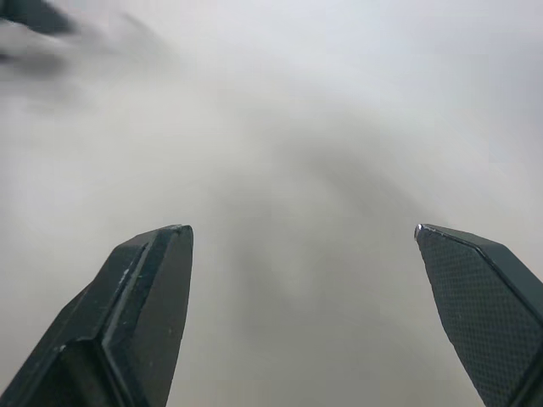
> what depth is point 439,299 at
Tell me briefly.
Point 439,299 sits 88 mm from the camera.
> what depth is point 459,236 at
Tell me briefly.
Point 459,236 sits 83 mm from the camera.
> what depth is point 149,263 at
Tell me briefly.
Point 149,263 sits 69 mm from the camera.
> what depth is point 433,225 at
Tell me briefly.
Point 433,225 sits 98 mm from the camera.
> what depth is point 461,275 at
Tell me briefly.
Point 461,275 sits 77 mm from the camera.
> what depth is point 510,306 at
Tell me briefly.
Point 510,306 sits 63 mm from the camera.
